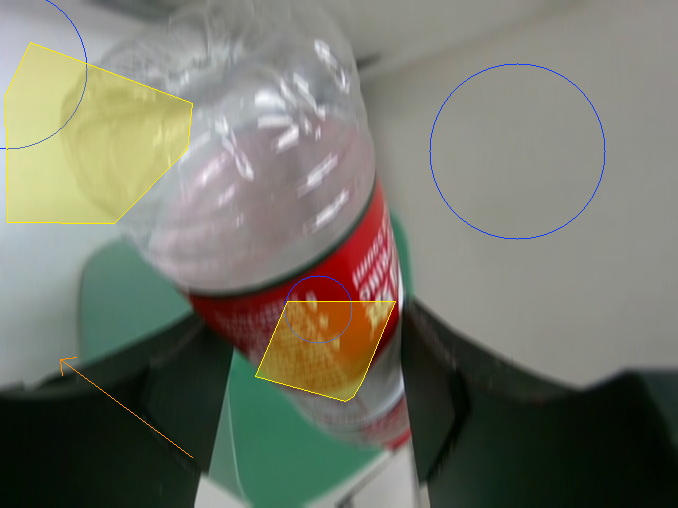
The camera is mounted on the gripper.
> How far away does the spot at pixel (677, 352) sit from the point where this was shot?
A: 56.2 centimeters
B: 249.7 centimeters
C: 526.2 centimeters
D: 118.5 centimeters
A
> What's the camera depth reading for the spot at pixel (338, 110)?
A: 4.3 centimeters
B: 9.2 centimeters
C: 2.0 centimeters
B
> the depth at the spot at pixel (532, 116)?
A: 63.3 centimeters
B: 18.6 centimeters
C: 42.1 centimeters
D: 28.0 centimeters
A
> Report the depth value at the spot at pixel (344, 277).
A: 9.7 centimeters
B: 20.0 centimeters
A
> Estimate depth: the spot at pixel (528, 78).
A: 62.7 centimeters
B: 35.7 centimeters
A
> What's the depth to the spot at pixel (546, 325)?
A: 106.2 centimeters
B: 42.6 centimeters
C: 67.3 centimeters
C
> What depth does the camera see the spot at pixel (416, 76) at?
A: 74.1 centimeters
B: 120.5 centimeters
A
